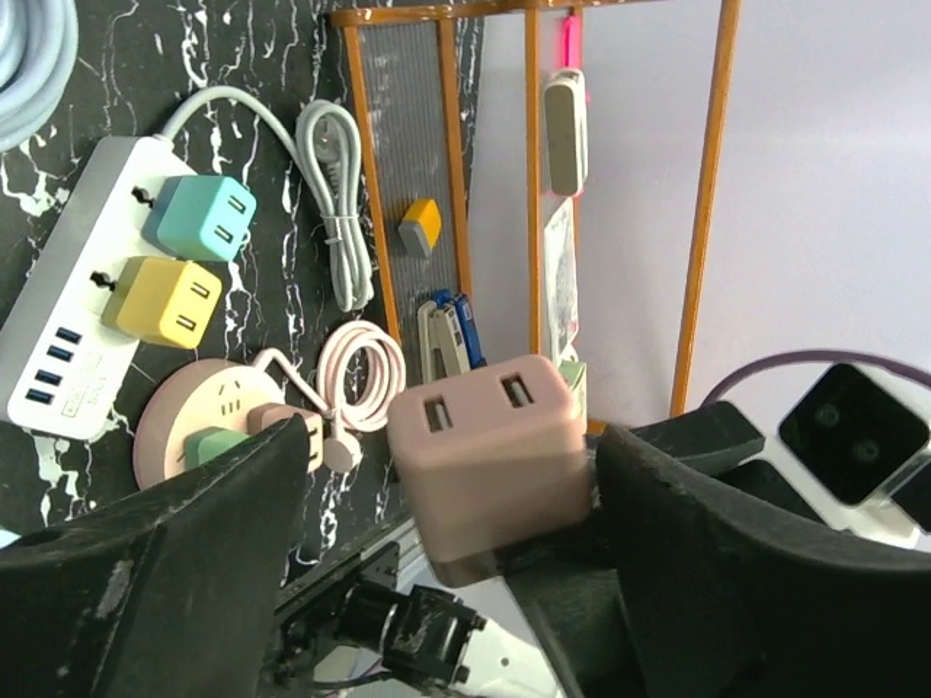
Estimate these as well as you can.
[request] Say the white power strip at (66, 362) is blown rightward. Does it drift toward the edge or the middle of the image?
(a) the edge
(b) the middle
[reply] (b)
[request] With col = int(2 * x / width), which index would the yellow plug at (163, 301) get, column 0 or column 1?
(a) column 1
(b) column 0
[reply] (b)
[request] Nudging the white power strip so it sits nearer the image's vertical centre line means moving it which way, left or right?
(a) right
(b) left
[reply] (a)
